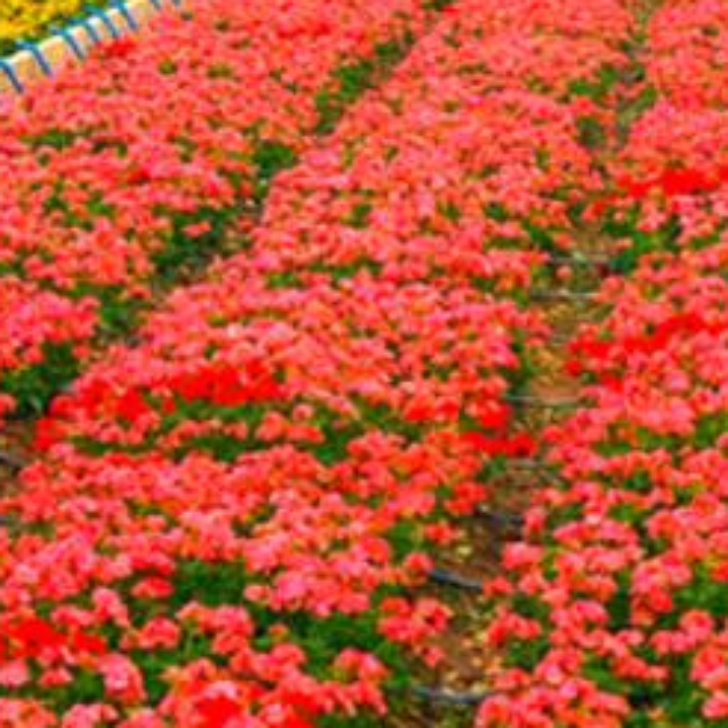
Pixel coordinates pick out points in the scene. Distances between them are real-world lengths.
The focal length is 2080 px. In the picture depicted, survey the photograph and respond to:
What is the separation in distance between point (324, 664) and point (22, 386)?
442 centimetres

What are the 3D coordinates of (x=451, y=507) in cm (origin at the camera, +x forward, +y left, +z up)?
(1041, -44, -72)

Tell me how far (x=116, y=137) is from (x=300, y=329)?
592 cm

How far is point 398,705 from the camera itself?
9.08m

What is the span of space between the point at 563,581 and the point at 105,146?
9809 mm

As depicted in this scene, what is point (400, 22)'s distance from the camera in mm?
25602

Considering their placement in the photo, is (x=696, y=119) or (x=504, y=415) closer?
(x=504, y=415)

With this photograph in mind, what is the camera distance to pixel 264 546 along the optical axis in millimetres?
9092

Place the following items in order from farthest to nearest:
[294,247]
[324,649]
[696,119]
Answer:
[696,119]
[294,247]
[324,649]

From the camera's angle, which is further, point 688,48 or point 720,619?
point 688,48

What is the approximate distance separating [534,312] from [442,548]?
4.41 m

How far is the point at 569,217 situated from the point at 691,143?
1.62 meters

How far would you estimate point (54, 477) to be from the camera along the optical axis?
10669mm

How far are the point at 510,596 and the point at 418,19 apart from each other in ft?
57.3

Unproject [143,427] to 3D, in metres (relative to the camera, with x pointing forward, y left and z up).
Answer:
(11.10, 1.18, -0.34)

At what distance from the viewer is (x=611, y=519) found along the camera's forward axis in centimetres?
992

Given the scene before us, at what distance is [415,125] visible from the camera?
61.1 ft

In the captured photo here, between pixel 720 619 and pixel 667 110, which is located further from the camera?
pixel 667 110

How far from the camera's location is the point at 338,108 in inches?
865

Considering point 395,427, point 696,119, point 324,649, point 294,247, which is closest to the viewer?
point 324,649

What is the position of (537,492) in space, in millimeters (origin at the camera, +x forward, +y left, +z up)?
(11887, -986, -735)

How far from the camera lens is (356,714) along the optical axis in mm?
8508

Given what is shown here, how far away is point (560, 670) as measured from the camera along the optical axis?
8.47 meters
